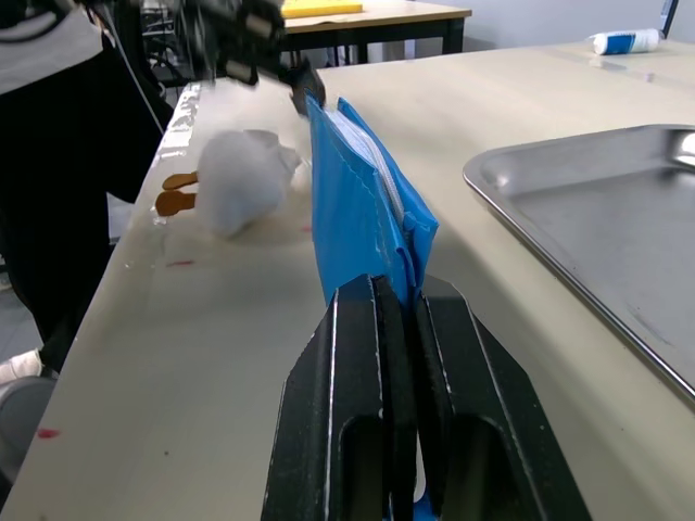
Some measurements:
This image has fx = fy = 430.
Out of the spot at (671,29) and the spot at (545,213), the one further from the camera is the spot at (671,29).
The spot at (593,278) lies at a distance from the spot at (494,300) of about 5.3 cm.
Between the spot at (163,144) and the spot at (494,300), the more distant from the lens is the spot at (163,144).
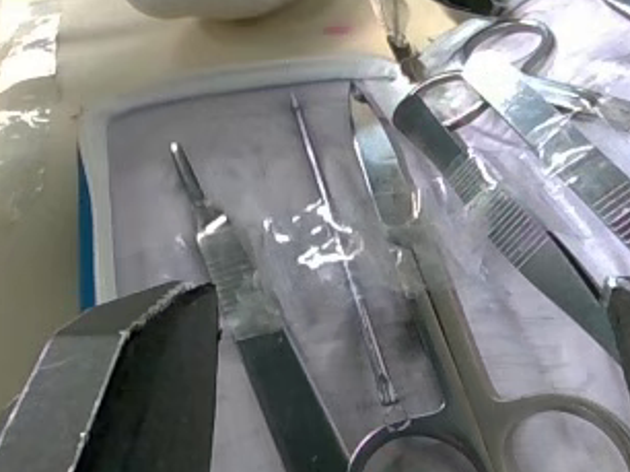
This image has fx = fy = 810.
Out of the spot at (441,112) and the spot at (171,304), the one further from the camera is the spot at (441,112).
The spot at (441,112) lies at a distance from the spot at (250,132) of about 4.8 cm.
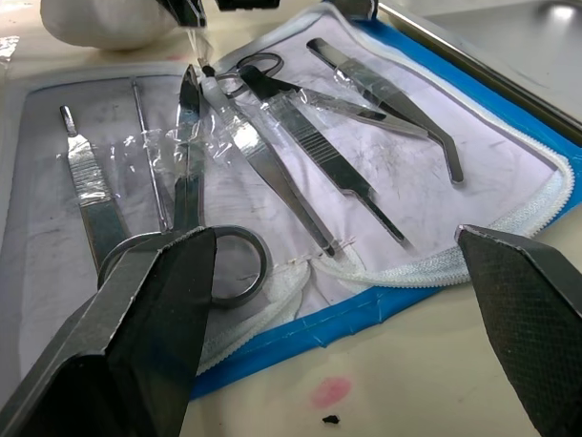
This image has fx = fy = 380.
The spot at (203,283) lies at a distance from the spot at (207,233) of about 1.5 cm.
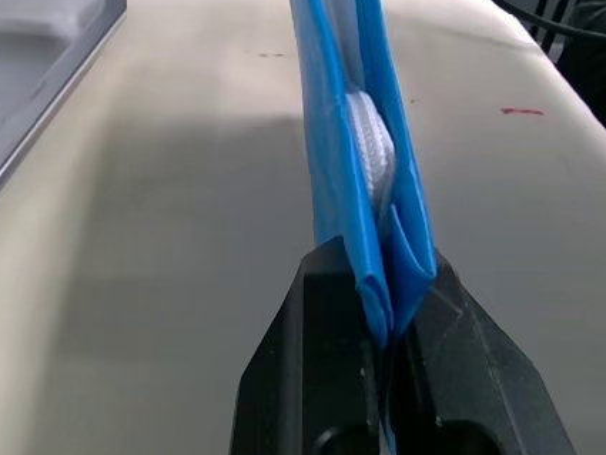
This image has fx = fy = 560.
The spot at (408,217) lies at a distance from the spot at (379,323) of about 1.5 cm.
